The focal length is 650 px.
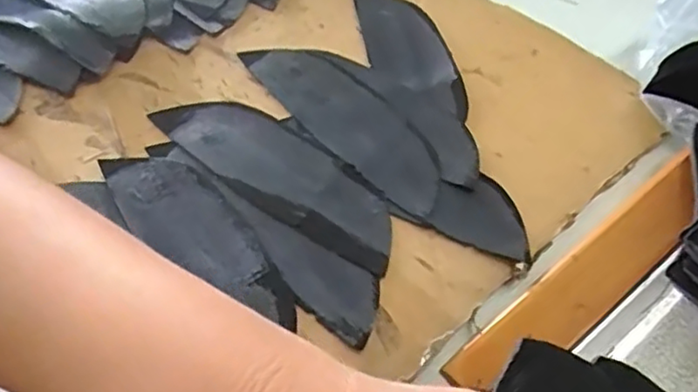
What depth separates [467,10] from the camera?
42.9 cm

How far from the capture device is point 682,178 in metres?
0.324

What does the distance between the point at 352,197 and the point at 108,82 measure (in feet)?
0.525

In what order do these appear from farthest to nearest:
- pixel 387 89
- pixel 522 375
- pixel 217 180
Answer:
1. pixel 387 89
2. pixel 217 180
3. pixel 522 375

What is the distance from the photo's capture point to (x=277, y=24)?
1.368 feet

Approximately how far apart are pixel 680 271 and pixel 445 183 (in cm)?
11.6

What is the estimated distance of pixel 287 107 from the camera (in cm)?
36.7

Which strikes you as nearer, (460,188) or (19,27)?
(460,188)

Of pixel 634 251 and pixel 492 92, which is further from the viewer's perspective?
pixel 492 92

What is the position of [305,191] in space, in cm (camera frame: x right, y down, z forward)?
(-2.2, -0.2, 32.9)

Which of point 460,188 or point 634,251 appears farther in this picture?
point 460,188

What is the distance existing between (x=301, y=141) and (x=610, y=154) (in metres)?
0.167

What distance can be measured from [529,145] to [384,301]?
0.126m

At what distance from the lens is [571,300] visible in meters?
0.292

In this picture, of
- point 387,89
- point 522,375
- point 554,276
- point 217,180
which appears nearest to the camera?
point 522,375

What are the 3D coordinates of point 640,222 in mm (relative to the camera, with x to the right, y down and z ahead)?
(138, 13, 309)

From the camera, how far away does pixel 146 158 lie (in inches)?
13.39

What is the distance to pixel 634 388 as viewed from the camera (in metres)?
0.208

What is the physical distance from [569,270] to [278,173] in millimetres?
149

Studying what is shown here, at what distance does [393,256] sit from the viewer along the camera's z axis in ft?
1.007

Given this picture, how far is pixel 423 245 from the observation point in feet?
1.028

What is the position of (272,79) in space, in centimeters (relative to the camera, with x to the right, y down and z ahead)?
(-4.4, -6.8, 38.1)

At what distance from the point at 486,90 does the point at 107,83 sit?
0.218m
